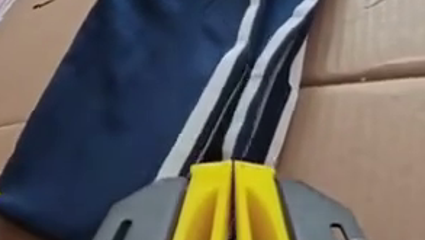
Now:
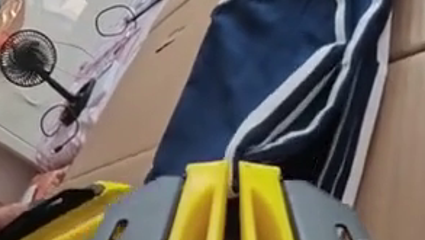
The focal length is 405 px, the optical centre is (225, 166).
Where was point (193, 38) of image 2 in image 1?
[78, 5]
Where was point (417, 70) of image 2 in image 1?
[329, 104]
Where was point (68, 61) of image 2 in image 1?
out of view
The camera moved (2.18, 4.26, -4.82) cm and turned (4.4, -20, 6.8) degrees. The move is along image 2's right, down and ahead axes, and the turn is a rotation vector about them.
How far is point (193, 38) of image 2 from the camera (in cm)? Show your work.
Match in image 1: (78, 5)
Lens distortion: too large to triangulate
Estimated depth: about 99.1 cm
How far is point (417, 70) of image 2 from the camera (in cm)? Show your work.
Match in image 1: (329, 104)
Lens distortion: too large to triangulate
Estimated depth: about 34.9 cm
